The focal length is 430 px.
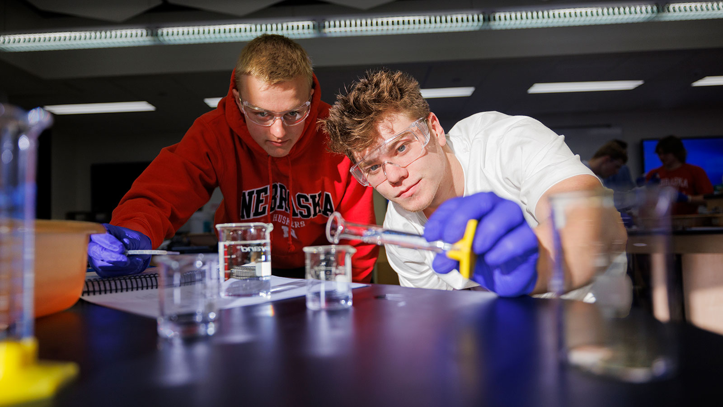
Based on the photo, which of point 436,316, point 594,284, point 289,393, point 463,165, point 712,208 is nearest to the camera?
point 289,393

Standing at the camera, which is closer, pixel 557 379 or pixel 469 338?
pixel 557 379

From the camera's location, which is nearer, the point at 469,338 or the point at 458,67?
the point at 469,338

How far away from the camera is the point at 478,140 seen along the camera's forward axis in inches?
56.9

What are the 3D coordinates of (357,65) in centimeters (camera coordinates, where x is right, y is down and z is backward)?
(-5, -161, -503)

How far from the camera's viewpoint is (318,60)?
16.4ft

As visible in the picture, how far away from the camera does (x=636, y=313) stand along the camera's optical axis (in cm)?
44

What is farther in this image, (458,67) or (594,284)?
(458,67)

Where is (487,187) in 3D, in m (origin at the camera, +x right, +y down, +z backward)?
(0.41, -0.05, -1.41)

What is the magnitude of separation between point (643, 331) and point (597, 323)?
0.04 meters

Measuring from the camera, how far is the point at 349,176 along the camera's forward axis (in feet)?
5.93

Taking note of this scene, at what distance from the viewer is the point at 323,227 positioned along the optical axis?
1.81m

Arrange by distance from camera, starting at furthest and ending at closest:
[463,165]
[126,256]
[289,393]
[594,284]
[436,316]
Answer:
[463,165]
[126,256]
[436,316]
[594,284]
[289,393]

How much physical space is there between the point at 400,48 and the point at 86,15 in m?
3.17

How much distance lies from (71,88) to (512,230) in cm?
644

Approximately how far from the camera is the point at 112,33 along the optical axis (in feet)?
13.9

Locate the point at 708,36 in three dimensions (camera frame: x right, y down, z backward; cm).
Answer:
(388, -186, -479)

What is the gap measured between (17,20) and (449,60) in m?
4.68

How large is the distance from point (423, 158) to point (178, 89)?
206 inches

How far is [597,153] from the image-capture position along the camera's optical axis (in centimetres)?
504

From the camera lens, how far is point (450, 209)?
78 centimetres

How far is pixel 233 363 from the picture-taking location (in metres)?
0.46

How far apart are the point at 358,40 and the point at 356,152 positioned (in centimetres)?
400
